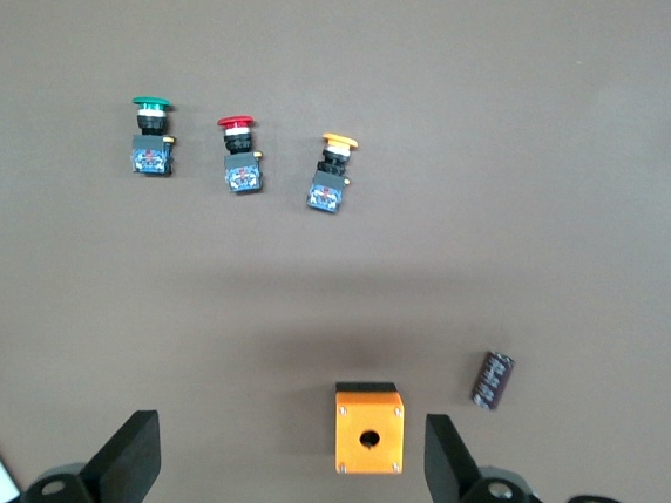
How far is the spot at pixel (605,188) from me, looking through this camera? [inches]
20.3 inches

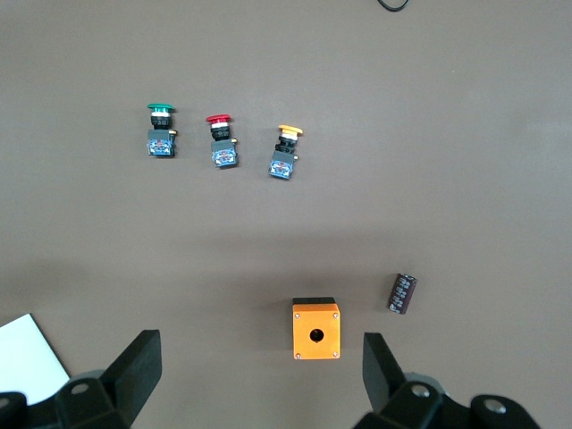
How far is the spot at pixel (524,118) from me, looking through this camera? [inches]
21.7 inches

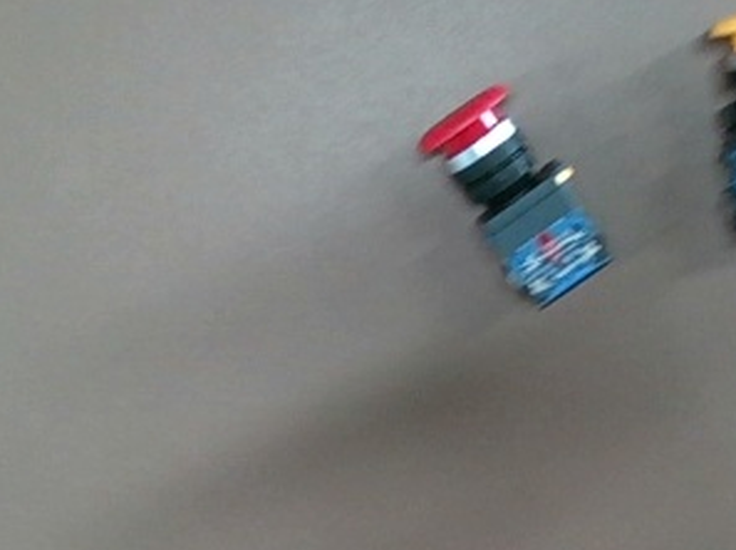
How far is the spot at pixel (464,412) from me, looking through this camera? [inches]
15.5 inches

